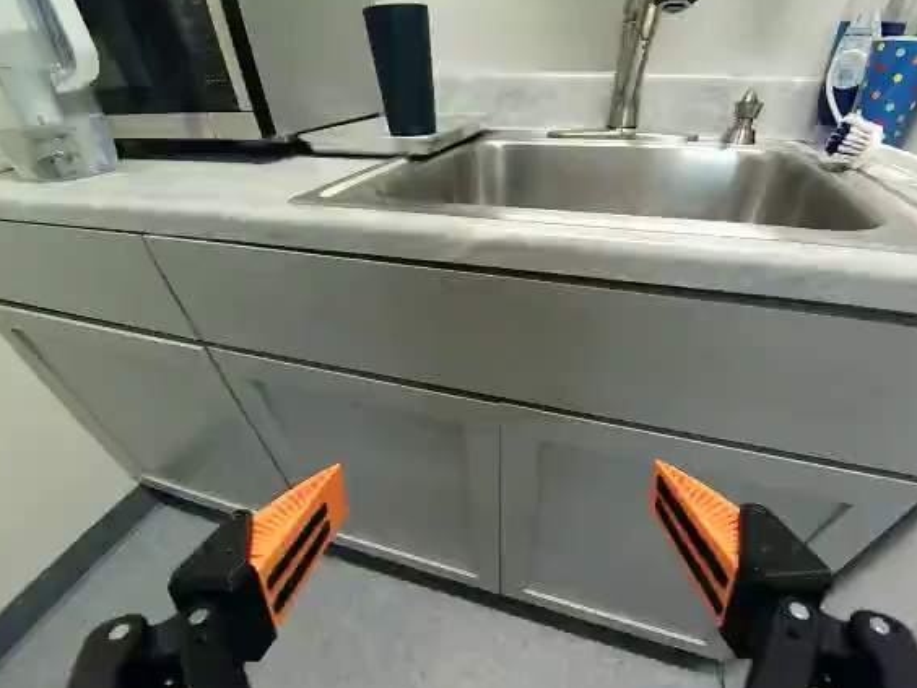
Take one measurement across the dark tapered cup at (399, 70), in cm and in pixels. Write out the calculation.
Actual span ≈ 7.7 cm
Endpoints: (375, 72), (430, 68)
Span in the image = √((430 - 375)² + (72 - 68)²) = 55 px
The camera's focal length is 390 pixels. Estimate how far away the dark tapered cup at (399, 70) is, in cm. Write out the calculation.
Distance from the camera = focal length · actual span / span in the image = 390 · 7.7 / 55 = 54.6 cm
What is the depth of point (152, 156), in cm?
64.9
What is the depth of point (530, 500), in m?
0.595
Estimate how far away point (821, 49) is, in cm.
62.5
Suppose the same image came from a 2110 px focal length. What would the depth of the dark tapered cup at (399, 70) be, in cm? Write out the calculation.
Distance from the camera = focal length · actual span / span in the image = 2110 · 7.7 / 55 = 295.4 cm
